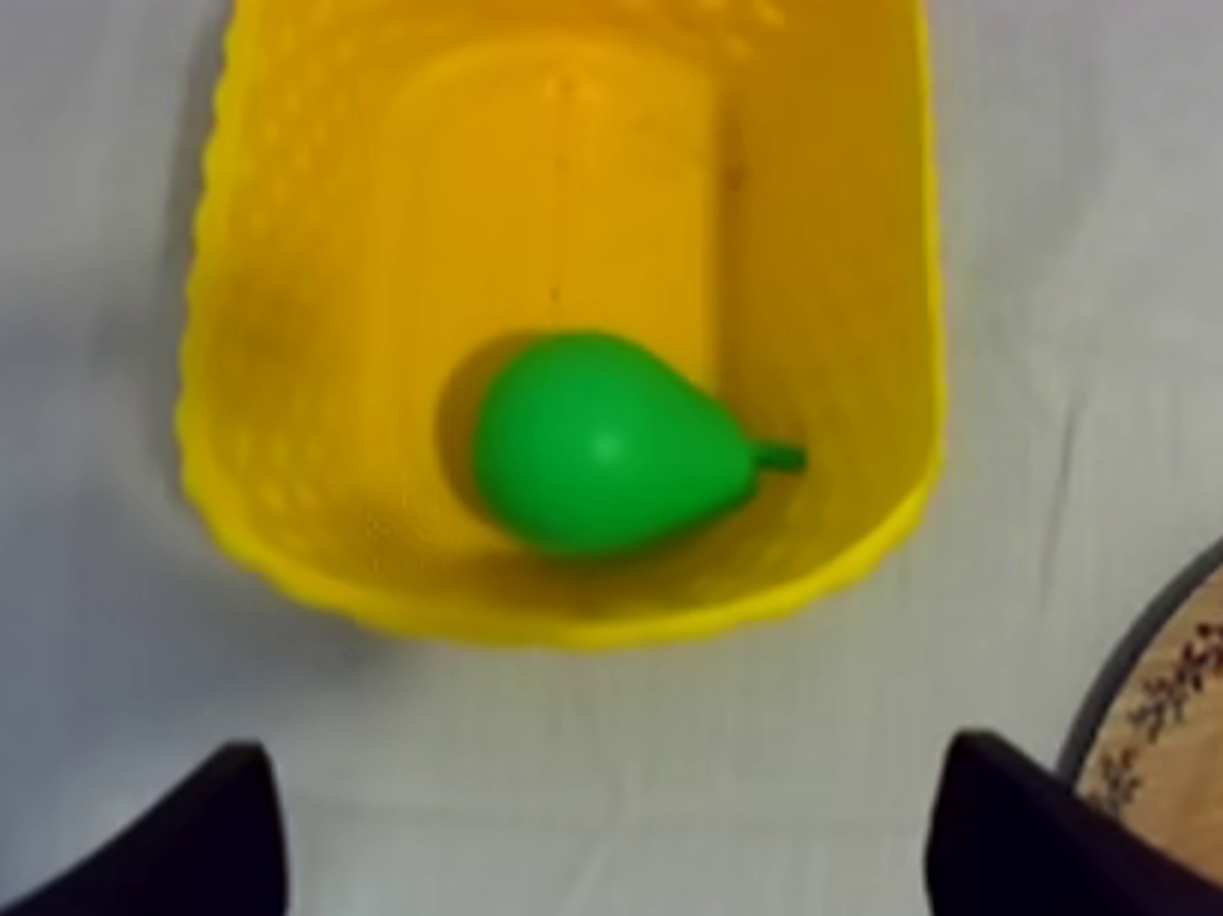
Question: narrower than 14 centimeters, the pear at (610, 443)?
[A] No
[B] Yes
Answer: B

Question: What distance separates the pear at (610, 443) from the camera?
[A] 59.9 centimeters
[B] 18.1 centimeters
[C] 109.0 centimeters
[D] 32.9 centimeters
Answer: D

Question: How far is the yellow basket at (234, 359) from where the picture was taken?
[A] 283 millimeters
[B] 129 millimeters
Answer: A

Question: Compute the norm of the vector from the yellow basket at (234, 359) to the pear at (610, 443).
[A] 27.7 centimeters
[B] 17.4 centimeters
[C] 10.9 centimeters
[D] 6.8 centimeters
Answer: C

